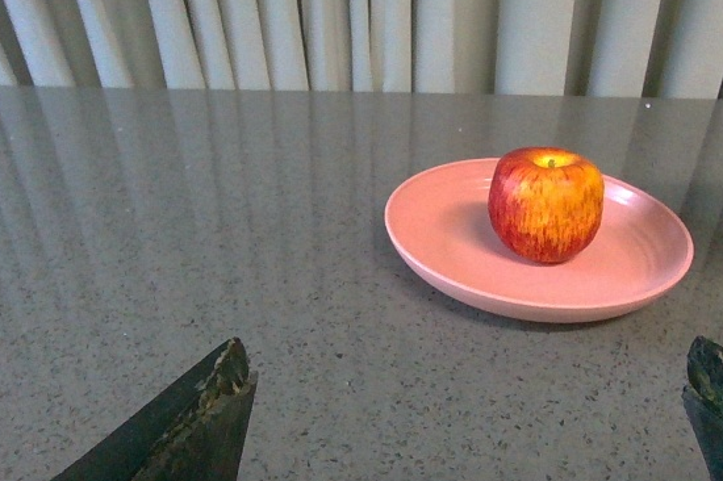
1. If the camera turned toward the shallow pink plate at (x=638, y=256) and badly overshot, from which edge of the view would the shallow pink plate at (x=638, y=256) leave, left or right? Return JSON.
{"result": "left"}
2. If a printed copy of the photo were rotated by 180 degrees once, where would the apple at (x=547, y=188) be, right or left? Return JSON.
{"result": "left"}
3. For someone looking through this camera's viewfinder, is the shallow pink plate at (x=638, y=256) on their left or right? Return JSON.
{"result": "right"}
